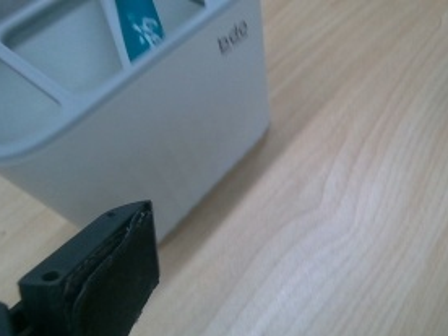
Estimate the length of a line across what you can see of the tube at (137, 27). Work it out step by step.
Actual size ≈ 1.8 cm
Opposite edges: (122, 32), (160, 22)
Size in pixels = √((160 - 122)² + (32 - 22)²) = 39 px
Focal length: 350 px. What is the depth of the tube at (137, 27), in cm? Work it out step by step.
Distance = focal length · actual size / size in pixels = 350 · 1.8 / 39 = 16.2 cm
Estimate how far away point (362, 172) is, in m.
0.238
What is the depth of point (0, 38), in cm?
15.5
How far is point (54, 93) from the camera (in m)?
0.138
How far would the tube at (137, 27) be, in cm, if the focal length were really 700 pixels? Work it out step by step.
Distance = focal length · actual size / size in pixels = 700 · 1.8 / 39 = 32.3 cm
